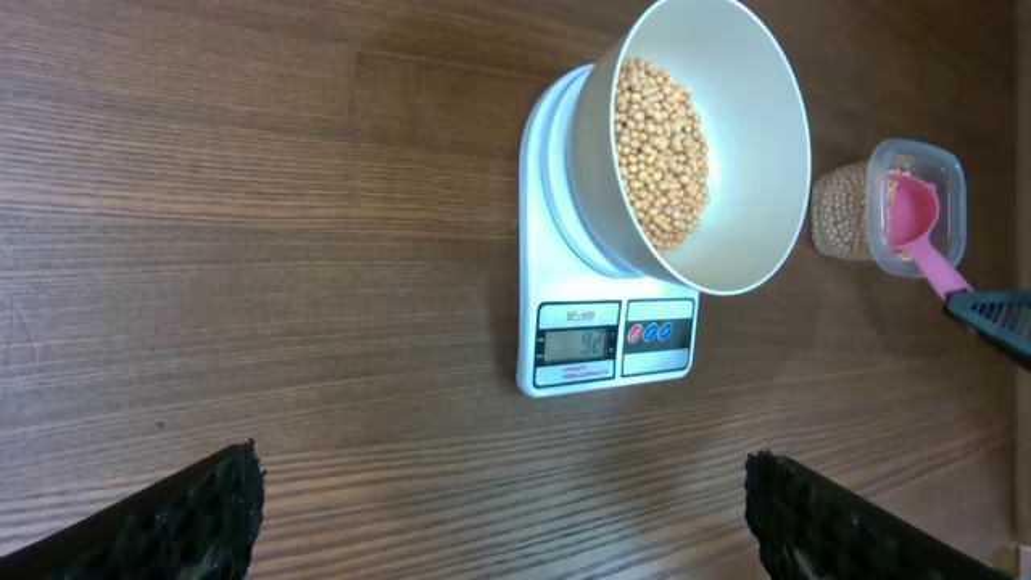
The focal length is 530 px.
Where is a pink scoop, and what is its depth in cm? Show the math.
Location: (914, 208)
Opposite edges: (897, 174), (943, 299)
Span in the image = √((943 - 897)² + (299 - 174)²) = 133 px
Physical span ≈ 11.7 cm
Distance from the camera = focal length × physical span / span in the image = 530 × 11.7 / 133 = 46.6 cm
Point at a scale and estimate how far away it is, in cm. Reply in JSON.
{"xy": [606, 319], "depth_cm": 35.1}
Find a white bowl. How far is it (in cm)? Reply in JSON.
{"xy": [703, 39], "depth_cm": 31.6}
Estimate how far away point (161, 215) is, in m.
0.244
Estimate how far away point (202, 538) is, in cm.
7.9
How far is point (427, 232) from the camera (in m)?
0.309
